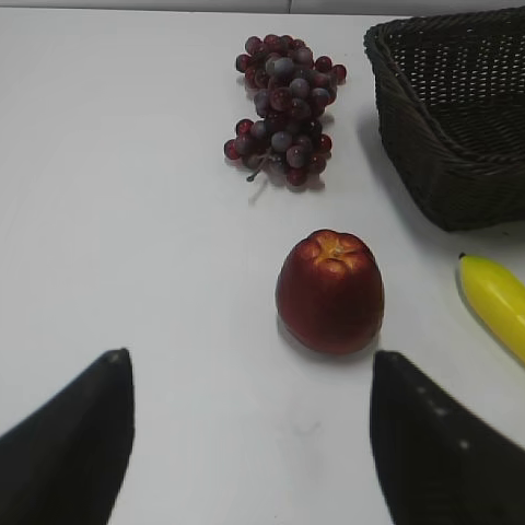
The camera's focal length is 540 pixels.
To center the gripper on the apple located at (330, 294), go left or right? right
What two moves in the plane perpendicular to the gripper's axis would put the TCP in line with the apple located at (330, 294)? right 5.1 cm, then down 7.1 cm
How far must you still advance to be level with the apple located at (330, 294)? ~19.0 cm
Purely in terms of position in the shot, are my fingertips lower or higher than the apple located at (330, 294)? lower
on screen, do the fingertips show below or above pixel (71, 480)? above
